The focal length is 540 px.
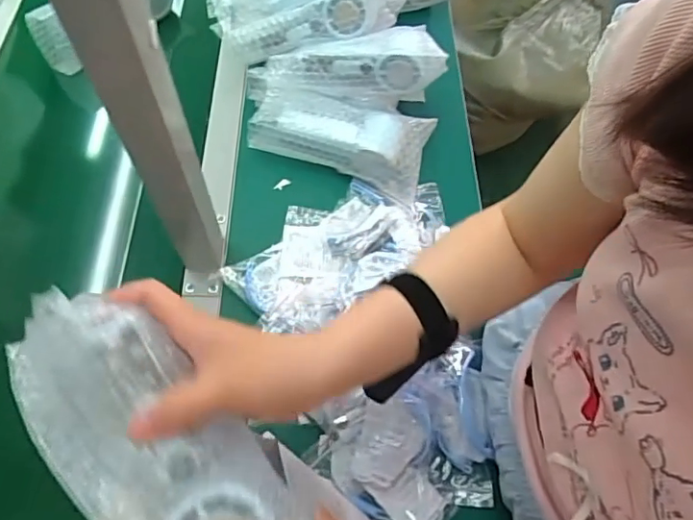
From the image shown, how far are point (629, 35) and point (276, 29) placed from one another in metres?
0.458

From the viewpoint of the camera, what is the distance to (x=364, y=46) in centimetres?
59.8

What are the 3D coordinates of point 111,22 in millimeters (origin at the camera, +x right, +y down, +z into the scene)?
(-127, -129, 273)

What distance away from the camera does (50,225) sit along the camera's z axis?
935 millimetres

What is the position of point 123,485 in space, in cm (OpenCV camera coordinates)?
(-11.3, 11.3, 28.6)

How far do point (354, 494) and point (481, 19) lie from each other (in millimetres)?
1239

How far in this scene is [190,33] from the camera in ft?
2.718

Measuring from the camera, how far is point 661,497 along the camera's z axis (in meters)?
0.249

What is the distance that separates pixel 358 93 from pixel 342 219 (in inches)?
5.92

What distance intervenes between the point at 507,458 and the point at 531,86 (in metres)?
0.966

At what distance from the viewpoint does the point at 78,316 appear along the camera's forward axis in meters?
0.285

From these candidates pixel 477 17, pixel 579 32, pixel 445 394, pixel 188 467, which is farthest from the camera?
pixel 477 17

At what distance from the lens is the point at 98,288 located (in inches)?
39.52

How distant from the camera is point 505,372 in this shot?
1.616ft

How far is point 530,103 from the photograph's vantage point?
4.041 feet

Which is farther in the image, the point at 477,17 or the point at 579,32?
the point at 477,17

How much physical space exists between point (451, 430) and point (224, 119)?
0.476m

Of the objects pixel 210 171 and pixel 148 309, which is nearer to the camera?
pixel 148 309

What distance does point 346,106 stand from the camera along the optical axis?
2.028 feet

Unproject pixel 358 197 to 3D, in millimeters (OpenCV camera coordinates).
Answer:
(15, -77, 635)

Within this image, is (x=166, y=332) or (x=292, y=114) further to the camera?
(x=292, y=114)

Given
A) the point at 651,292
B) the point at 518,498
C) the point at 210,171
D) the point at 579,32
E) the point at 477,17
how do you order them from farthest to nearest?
the point at 477,17, the point at 579,32, the point at 210,171, the point at 518,498, the point at 651,292

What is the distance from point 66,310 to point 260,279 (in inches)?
11.90
